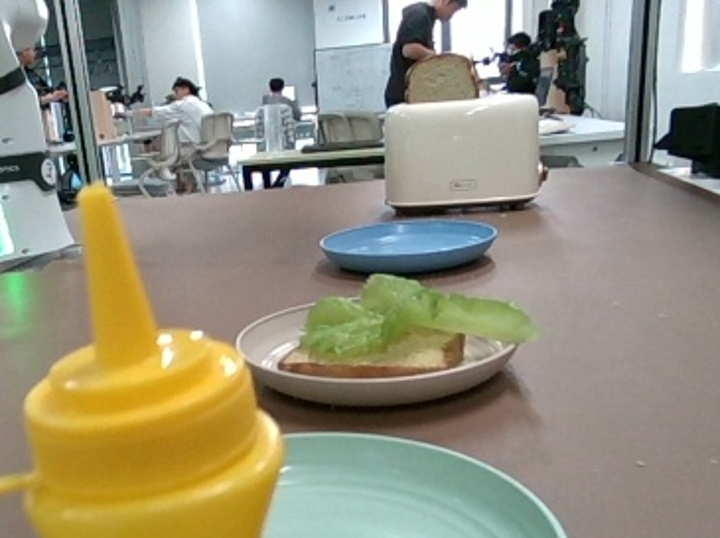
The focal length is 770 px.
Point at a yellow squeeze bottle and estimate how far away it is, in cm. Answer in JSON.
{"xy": [156, 452], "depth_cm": 9.5}
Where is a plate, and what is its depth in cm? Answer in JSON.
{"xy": [411, 527], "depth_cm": 33.1}
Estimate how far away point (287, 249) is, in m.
0.999
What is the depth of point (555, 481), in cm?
37.0
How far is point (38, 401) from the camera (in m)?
0.104
